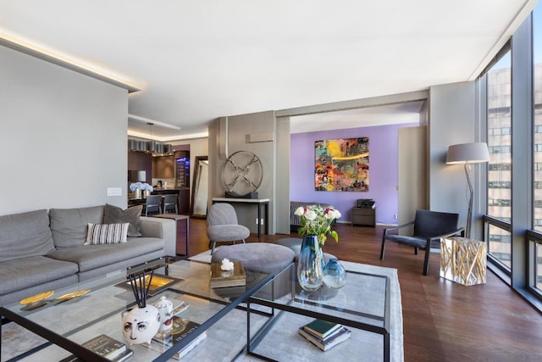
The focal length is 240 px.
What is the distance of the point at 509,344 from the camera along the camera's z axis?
5.68ft

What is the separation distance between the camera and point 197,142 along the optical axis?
8.46 meters

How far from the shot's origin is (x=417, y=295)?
2.48 meters

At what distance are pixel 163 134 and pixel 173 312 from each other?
7705 mm

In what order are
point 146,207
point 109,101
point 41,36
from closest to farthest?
point 41,36 < point 109,101 < point 146,207

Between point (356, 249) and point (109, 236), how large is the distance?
3.66m

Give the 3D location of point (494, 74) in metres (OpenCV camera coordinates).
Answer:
(3.08, -1.47, 3.35)

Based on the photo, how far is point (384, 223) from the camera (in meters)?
6.59

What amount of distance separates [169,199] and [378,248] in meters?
5.77

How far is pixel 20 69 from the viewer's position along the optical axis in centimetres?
275

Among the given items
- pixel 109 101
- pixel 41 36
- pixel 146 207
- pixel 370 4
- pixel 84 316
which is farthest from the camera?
pixel 146 207

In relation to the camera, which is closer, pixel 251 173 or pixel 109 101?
pixel 109 101

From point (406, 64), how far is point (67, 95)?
4469 mm

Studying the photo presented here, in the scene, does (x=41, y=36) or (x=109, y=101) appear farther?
(x=109, y=101)

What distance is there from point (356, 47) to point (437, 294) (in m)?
2.84

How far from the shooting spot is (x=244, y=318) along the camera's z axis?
202cm

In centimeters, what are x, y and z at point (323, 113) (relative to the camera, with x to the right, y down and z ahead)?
(113, -145, 521)

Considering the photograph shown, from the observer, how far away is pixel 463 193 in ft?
12.7

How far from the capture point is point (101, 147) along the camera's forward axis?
3514mm

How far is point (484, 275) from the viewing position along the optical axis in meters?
2.75

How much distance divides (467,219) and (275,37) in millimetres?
3785

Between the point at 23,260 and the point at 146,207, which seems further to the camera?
the point at 146,207

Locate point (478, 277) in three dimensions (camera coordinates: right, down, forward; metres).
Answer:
(2.34, 1.09, 2.75)
